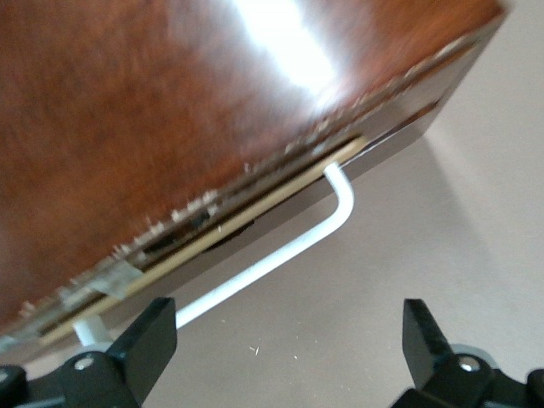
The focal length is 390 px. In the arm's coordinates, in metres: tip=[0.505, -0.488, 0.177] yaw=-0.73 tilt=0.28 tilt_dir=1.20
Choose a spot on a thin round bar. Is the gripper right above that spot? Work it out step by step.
Thin round bar: at (290, 253)
Going straight down, the gripper lands at: (323, 276)
Error right in the image ≈ -0.003 m
Error up in the image ≈ 0.026 m
Image right, in the arm's axes = (cos(yaw), sin(yaw)) = (cos(-0.73), sin(-0.73)) = (0.745, -0.667)
Image up, in the arm's axes = (-sin(yaw), cos(yaw)) = (0.667, 0.745)
Move = error right × image right + error up × image up = -0.003 × (0.745, -0.667) + 0.026 × (0.667, 0.745) = (0.015, 0.021) m
New position = tip + move = (0.505, -0.488) + (0.015, 0.021) = (0.520, -0.467) m
Length of the move = √(0.015² + 0.021²) = 0.026 m
Lined up (within 0.02 m)? 0.026 ≥ 0.02, so no
